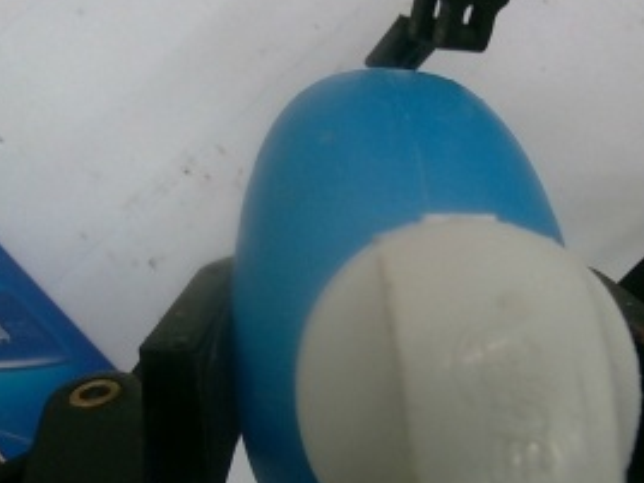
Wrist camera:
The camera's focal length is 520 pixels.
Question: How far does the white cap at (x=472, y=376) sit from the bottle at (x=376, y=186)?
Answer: Approx. 1.3 inches.

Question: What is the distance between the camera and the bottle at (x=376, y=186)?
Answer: Approx. 3.0 inches.

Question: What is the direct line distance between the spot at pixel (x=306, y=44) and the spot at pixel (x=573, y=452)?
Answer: Approx. 16.5 inches.

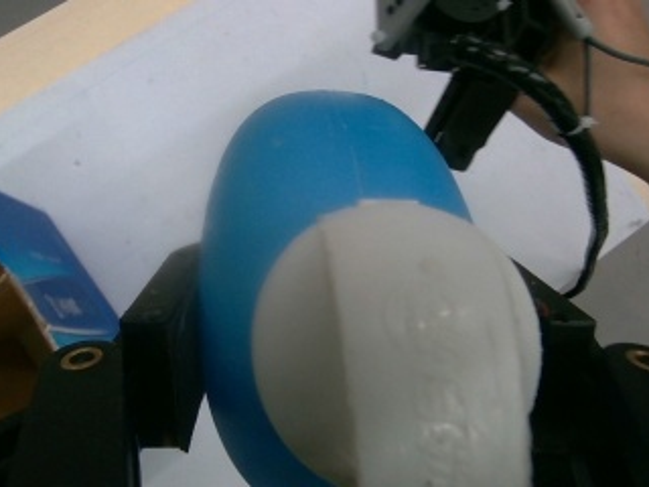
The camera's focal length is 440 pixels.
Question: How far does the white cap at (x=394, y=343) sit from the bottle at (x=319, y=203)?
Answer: Approx. 1.1 inches.

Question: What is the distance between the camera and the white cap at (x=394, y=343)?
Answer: Approx. 2.1 inches.

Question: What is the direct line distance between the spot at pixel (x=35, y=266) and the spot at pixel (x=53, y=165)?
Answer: Approx. 6.8 inches.

